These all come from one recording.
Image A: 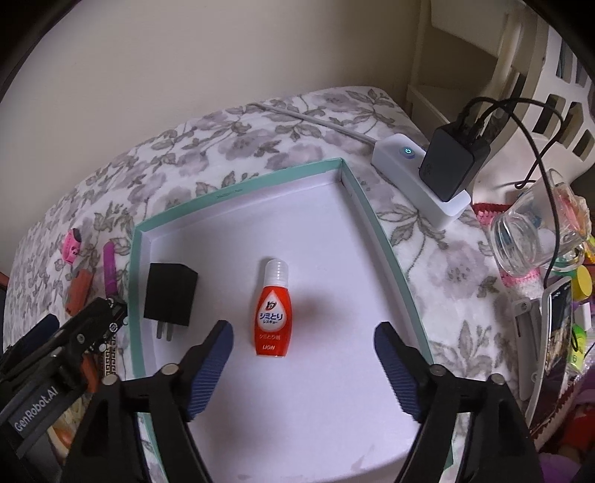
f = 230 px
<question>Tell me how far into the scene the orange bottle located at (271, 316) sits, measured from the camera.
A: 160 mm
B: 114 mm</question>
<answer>A</answer>
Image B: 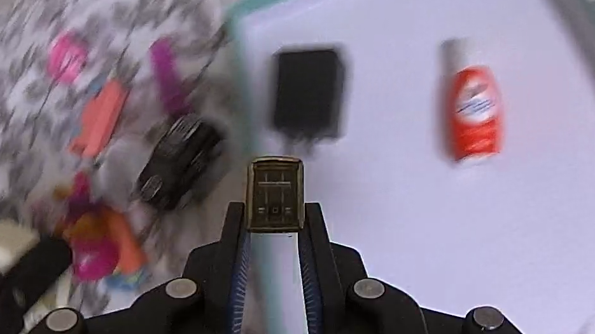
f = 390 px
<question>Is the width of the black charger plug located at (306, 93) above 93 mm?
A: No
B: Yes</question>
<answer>A</answer>
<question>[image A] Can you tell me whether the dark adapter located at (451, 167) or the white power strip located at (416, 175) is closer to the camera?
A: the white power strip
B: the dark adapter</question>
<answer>B</answer>
